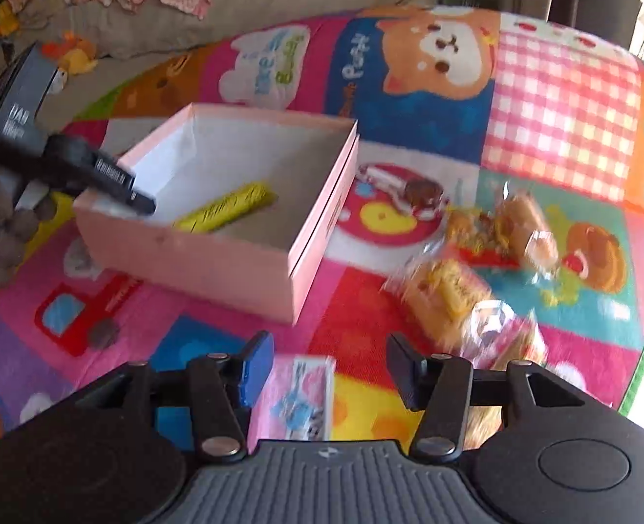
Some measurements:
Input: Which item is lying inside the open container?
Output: A yellow stick-shaped packet
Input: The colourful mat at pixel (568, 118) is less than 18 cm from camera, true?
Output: no
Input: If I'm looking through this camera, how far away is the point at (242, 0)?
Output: 90.7 cm
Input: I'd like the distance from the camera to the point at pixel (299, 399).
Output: 21.2 cm
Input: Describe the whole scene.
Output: An open pink box with a yellow stick-shaped packet inside sits on a colourful patchwork-style cloth with cartoon animals. Several clear-wrapped snacks and a small pink pack lie nearby. Black gripper jaws fill the bottom edge, and another dark mechanical device reaches in from the left.
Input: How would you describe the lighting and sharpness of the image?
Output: Bright lighting, slightly soft focus
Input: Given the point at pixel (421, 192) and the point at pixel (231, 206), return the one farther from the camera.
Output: the point at pixel (421, 192)
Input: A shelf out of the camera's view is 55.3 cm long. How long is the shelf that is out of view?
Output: The shelf is 55.3 cm long.
